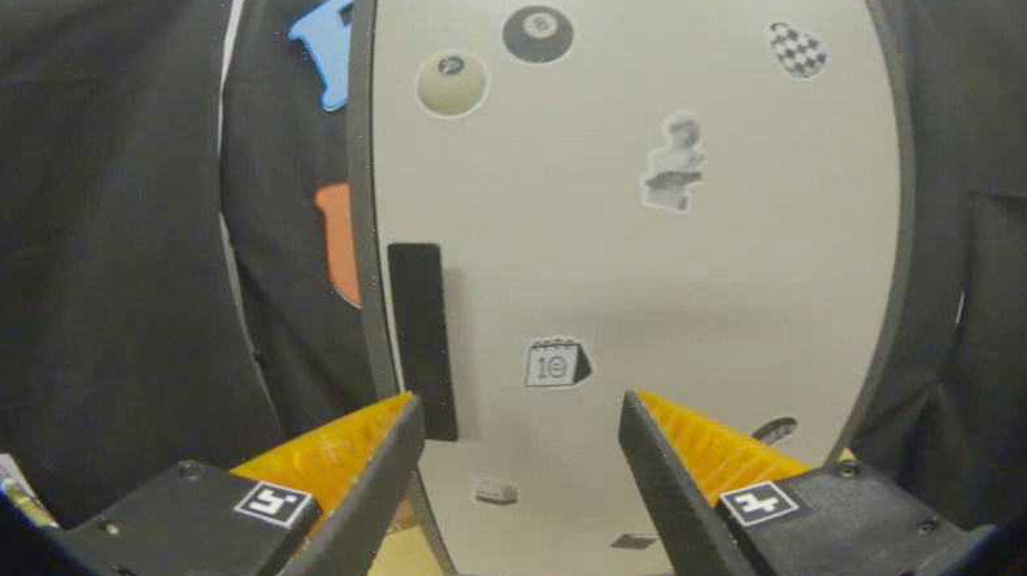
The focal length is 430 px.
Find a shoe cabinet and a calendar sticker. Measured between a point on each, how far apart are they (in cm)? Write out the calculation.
Shoe cabinet: at (629, 217), depth ≈ 24.1 cm
Calendar sticker: at (556, 362), depth ≈ 26.6 cm
Gap across the image ≈ 11.3 cm
Depth gap = 26.6 - 24.1 = 2.5 cm
Straight-line distance = √(gap across the image² + depth gap²) = √(11.3² + 2.5²) = 11.6 cm
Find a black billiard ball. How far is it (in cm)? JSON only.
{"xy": [536, 35], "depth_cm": 22.7}
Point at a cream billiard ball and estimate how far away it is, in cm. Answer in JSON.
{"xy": [452, 82], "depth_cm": 24.1}
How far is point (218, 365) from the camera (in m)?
0.866
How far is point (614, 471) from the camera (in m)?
0.280
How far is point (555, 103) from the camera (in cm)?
23.4
